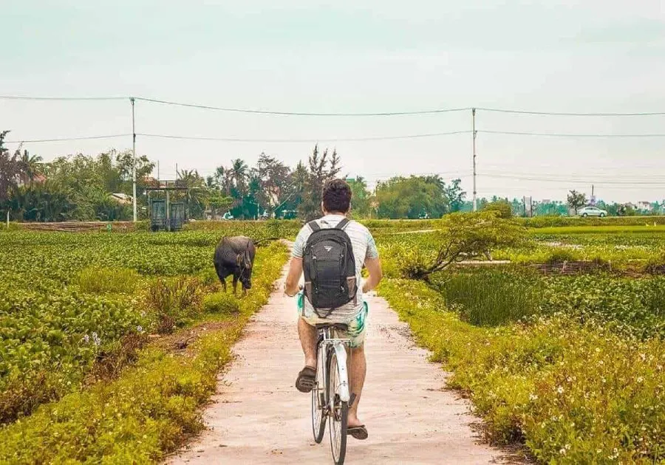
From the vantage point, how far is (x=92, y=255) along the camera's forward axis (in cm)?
3322

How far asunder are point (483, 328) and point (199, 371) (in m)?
7.23

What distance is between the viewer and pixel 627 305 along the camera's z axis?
19578 mm

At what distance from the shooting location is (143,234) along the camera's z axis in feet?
194

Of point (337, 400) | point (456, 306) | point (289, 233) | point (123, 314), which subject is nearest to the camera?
point (337, 400)

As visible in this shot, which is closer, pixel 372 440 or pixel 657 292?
pixel 372 440

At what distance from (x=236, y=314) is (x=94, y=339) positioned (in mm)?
5137

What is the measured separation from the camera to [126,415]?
757 cm

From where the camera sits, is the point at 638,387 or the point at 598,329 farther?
the point at 598,329

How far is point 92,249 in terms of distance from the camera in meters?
38.2

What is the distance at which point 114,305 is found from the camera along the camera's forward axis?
15328 mm

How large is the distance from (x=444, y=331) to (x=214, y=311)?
5.85m

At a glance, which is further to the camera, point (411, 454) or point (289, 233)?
point (289, 233)

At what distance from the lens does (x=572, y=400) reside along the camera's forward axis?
280 inches

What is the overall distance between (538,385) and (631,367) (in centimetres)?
102

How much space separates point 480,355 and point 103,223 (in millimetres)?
65310

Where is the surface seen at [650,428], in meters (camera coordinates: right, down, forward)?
(2.21, 1.36, 6.68)

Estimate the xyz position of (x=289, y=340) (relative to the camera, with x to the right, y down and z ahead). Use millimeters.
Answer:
(-611, 1530, 13586)

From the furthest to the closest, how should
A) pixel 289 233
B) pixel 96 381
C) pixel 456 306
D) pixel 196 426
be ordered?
pixel 289 233 > pixel 456 306 > pixel 96 381 > pixel 196 426

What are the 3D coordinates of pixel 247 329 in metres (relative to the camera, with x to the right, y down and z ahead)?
(-1.33, 1.52, 15.07)

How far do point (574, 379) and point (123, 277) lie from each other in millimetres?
16829

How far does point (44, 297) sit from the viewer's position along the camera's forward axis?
51.2 ft

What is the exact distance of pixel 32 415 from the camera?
8062mm
